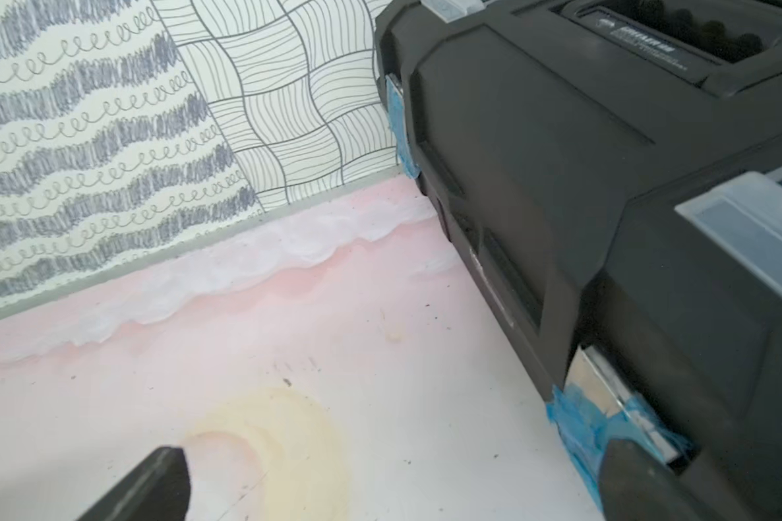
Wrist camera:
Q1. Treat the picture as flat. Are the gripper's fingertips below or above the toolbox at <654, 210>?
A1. below

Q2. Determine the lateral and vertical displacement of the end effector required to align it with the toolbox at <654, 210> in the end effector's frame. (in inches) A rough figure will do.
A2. right: 3 in, up: 1 in

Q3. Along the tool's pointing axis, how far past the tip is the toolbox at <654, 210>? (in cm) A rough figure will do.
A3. about 7 cm

